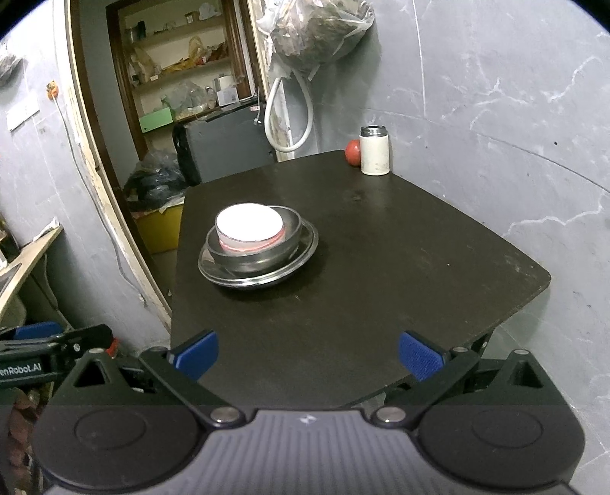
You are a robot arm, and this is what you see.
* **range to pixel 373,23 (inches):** 16.6
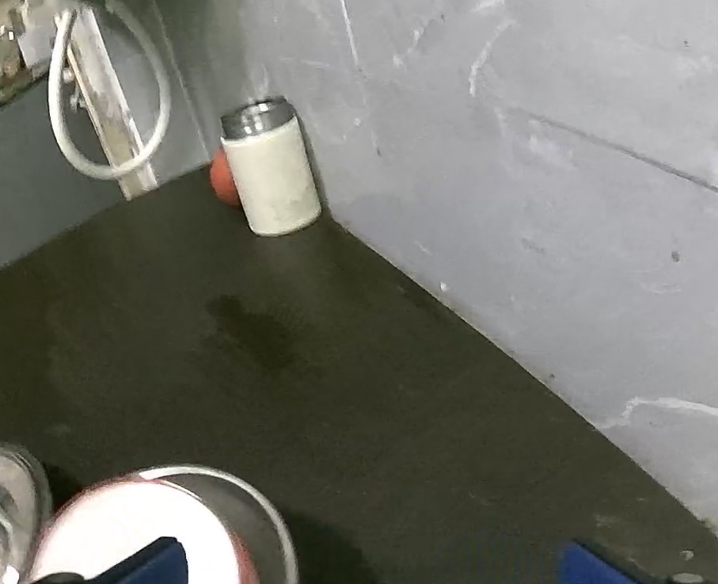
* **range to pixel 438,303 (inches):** 15.1
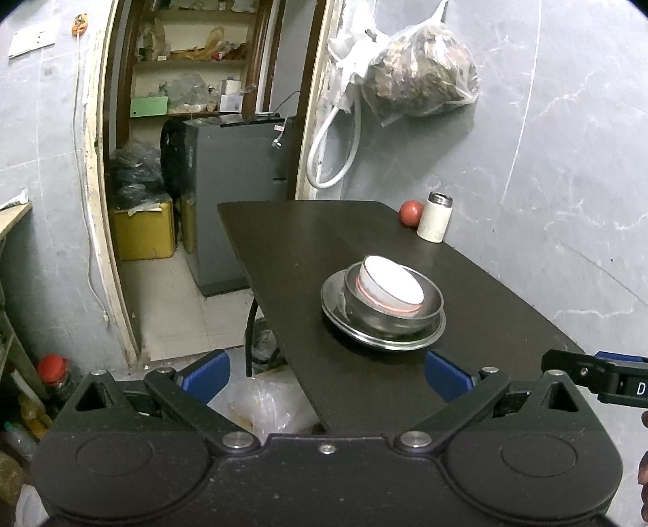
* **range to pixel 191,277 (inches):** 65.4
